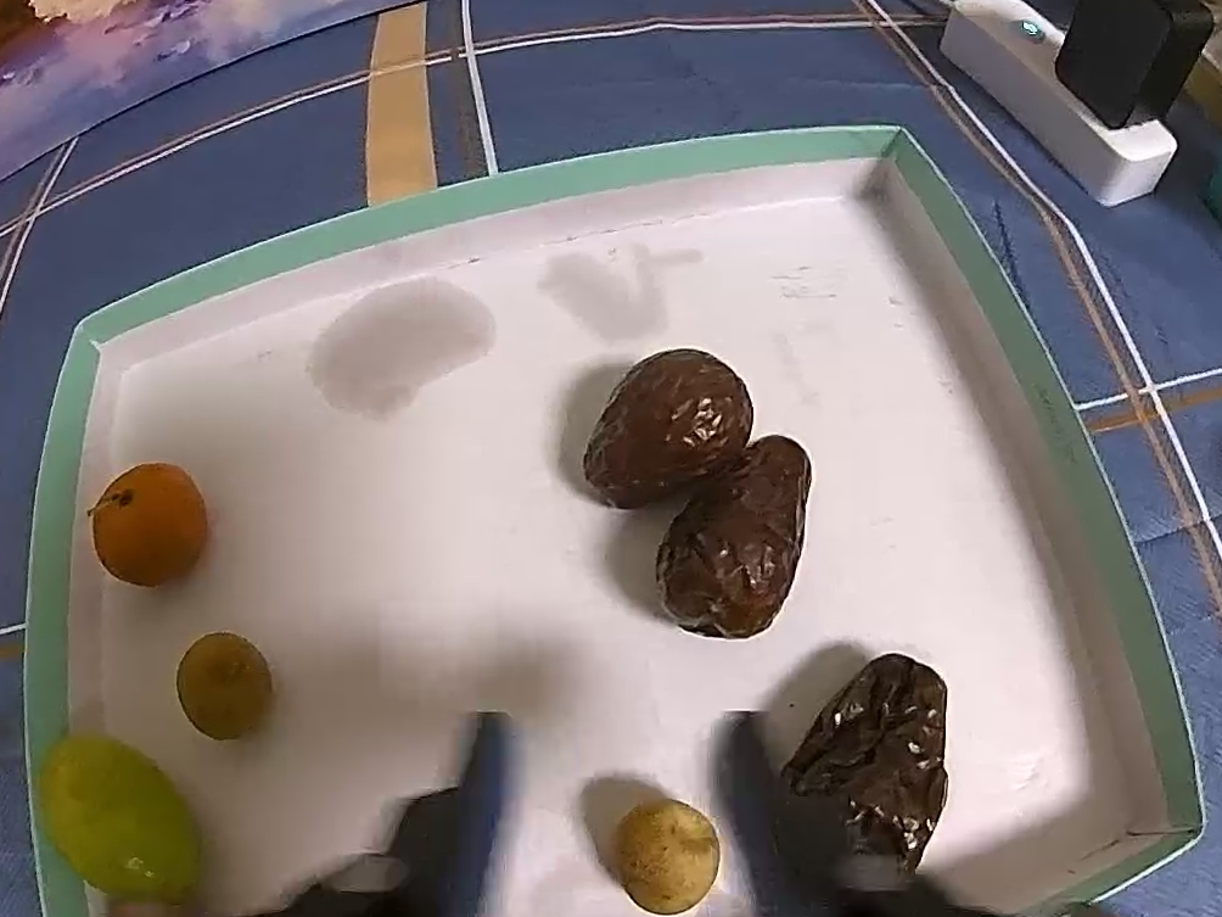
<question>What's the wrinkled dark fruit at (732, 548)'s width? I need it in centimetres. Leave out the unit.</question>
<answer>2.9</answer>
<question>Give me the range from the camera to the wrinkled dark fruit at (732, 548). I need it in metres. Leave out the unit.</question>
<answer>0.156</answer>
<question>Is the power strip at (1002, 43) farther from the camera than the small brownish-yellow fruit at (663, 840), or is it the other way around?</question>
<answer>power strip</answer>
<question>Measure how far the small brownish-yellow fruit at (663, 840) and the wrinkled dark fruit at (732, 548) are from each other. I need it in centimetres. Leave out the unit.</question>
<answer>6.3</answer>
